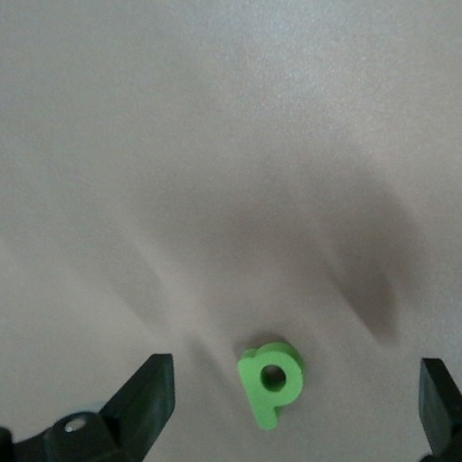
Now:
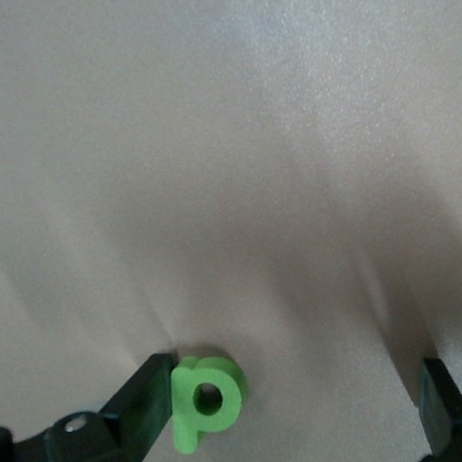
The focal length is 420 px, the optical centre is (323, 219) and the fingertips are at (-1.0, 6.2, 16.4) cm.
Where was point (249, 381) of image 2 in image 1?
[307, 358]
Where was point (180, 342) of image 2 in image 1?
[234, 331]
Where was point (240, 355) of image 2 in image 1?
[292, 339]
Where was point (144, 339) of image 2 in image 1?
[197, 328]
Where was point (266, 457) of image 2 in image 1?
[336, 419]
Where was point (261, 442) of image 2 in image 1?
[329, 409]
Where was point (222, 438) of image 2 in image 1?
[297, 409]
